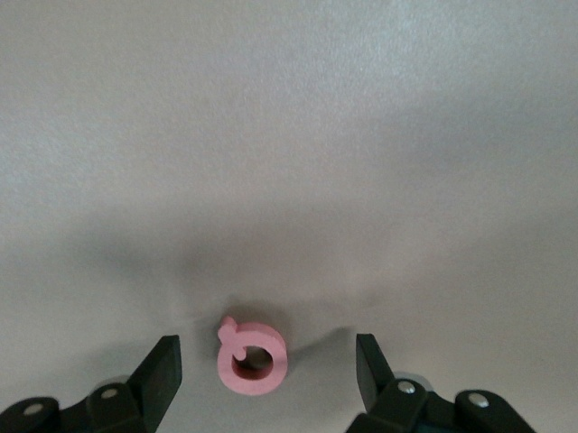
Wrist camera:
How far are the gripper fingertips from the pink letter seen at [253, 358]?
10 millimetres.
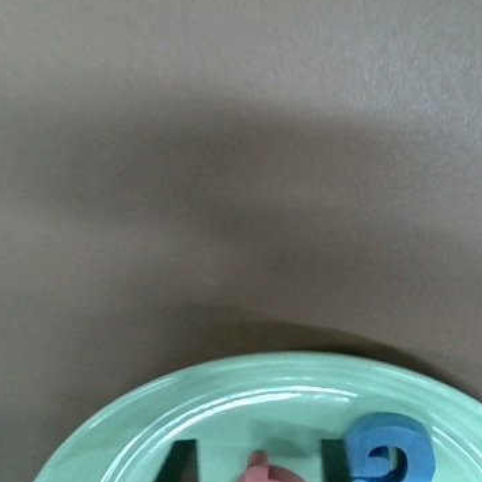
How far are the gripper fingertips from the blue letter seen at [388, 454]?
44 millimetres.
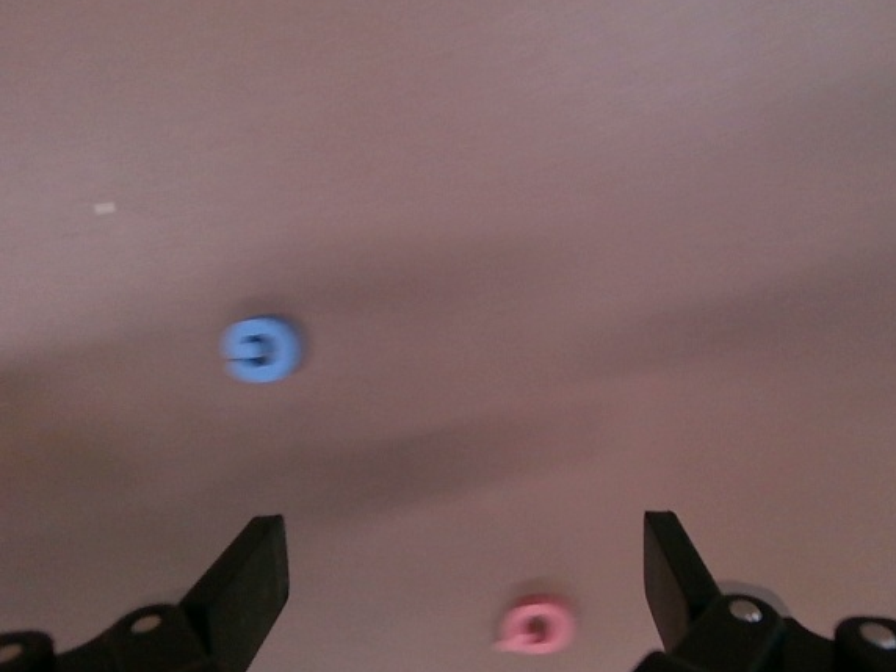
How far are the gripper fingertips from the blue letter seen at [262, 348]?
160 millimetres.
